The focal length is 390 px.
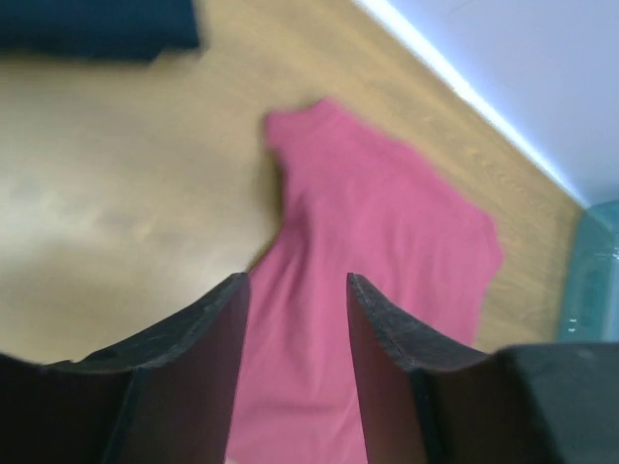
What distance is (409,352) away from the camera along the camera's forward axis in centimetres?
7.3

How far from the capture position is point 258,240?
13.34 inches

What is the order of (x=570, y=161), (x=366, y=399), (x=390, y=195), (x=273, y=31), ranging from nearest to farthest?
(x=366, y=399)
(x=273, y=31)
(x=390, y=195)
(x=570, y=161)

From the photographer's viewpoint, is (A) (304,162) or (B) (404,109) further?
(B) (404,109)

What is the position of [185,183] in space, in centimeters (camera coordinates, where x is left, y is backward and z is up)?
(9.8, -30.7, 3.8)

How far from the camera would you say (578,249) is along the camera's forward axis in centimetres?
67.6

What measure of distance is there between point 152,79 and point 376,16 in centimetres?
26.9

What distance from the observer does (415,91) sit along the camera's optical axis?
1.519 feet

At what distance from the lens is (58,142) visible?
26.1cm

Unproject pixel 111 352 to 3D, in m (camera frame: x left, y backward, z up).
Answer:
(0.040, -0.077, -0.024)

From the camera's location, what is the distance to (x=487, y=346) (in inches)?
20.28

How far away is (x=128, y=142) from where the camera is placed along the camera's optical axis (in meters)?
0.286

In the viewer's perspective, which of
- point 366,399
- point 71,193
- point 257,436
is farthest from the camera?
point 257,436

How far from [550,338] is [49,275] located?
2.223 ft

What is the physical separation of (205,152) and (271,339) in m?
0.169

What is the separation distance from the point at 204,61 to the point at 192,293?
19.0 cm

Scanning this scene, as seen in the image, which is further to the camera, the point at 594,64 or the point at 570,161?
the point at 570,161

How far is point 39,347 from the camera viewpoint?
24.8 cm

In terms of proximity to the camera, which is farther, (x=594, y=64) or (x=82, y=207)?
(x=594, y=64)

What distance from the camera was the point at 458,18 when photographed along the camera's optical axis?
427mm

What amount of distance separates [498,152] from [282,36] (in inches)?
14.18

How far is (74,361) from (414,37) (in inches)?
18.53

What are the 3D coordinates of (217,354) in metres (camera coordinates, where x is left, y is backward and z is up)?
(0.024, -0.102, -0.032)
